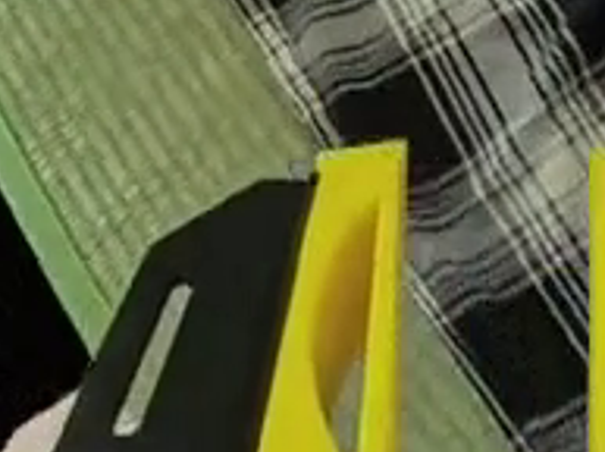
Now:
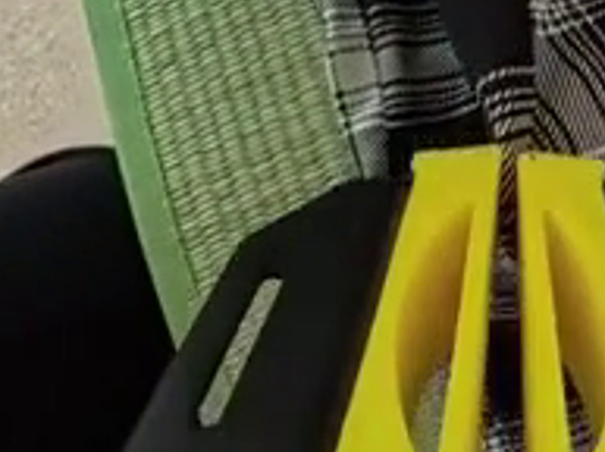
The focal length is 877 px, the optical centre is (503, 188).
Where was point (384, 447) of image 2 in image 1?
moved
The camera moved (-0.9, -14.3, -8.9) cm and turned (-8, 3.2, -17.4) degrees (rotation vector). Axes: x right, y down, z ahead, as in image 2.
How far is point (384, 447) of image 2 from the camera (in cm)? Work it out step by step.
Match in image 1: it moved, so can't triangulate
Estimated depth ≈ 7.7 cm
